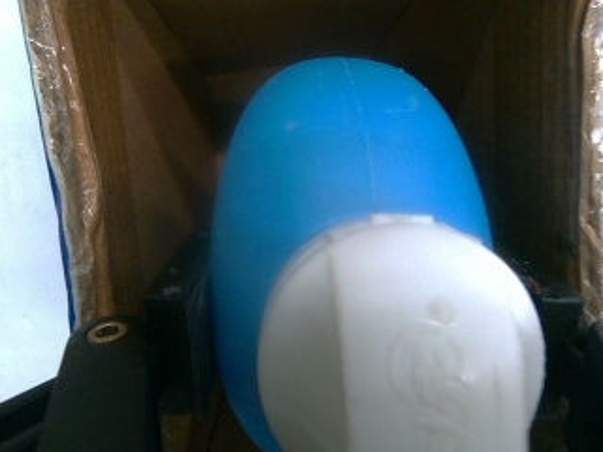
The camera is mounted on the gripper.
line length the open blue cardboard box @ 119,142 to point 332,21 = 10.9 centimetres
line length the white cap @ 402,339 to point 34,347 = 26.8 centimetres
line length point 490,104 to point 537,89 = 1.4 centimetres
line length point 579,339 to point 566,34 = 5.6 centimetres
